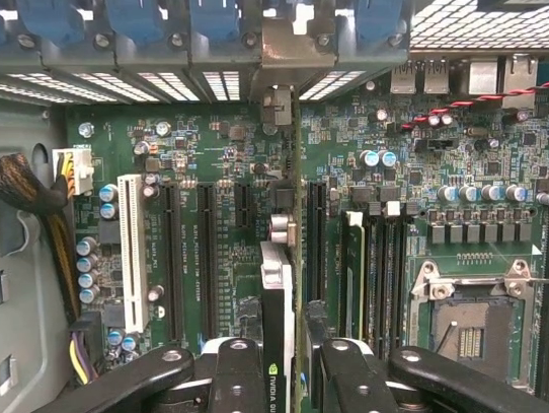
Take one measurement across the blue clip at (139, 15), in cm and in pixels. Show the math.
Actual size ≈ 1.2 cm
Edge pixels: (110, 21), (159, 12)
Apparent size = √((159 - 110)² + (21 - 12)²) = 50 px
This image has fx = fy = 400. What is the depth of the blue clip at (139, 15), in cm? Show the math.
Distance = focal length × actual size / apparent size = 400 × 1.2 / 50 = 9.6 cm
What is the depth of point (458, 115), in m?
0.225
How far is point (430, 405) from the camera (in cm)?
9.1
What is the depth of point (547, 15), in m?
0.138
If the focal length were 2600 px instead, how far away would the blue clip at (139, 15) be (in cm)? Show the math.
Distance = focal length × actual size / apparent size = 2600 × 1.2 / 50 = 62.4 cm
